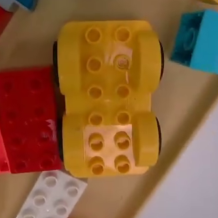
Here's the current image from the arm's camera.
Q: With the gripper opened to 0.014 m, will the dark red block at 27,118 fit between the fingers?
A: No.
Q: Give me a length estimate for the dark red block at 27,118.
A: Roughly 0.064 m at its longest.
